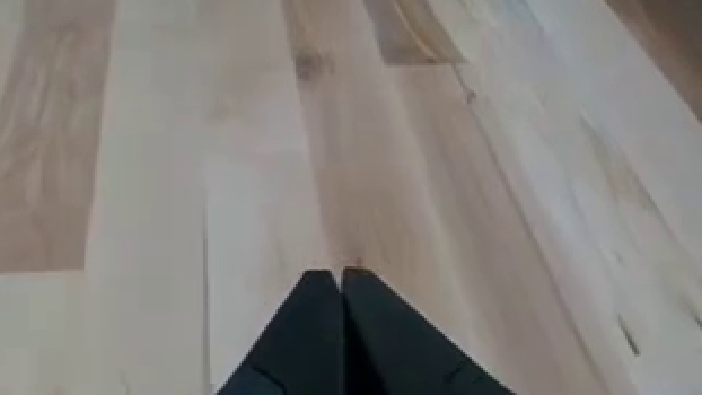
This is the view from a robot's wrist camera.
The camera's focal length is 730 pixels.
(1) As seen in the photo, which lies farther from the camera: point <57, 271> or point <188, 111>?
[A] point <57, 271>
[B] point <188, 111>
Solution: [B] point <188, 111>
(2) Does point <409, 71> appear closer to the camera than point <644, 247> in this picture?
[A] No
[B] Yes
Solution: [A] No
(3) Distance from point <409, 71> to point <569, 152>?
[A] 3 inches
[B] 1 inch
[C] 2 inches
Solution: [A] 3 inches
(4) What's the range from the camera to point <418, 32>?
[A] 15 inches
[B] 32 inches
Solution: [A] 15 inches
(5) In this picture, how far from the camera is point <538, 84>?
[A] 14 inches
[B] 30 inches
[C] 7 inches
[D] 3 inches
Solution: [A] 14 inches
